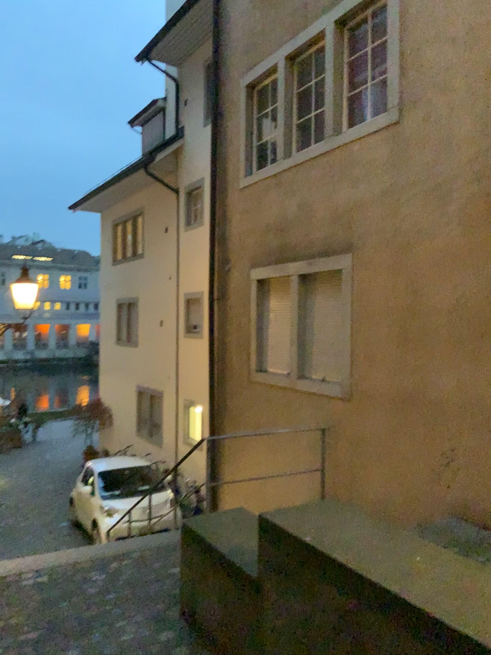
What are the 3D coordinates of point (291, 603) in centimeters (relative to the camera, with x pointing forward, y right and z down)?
(260, 23, 136)

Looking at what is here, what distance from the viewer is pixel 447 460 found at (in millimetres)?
4582

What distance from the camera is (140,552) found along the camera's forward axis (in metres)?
4.70

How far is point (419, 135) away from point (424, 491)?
10.4ft

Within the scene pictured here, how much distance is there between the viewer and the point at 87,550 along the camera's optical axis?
4.80 metres

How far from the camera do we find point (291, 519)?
2.74 m

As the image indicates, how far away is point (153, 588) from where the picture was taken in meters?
4.02

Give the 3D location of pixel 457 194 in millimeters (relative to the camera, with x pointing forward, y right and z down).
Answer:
(4520, 1775, -1047)

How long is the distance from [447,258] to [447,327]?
0.59m

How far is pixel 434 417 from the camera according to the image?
4.72 meters

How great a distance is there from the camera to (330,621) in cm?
235

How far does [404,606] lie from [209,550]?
165 cm

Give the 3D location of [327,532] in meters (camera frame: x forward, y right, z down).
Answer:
(2.55, 0.39, 0.99)

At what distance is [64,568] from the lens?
4.38m

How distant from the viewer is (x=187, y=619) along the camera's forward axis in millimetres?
3568
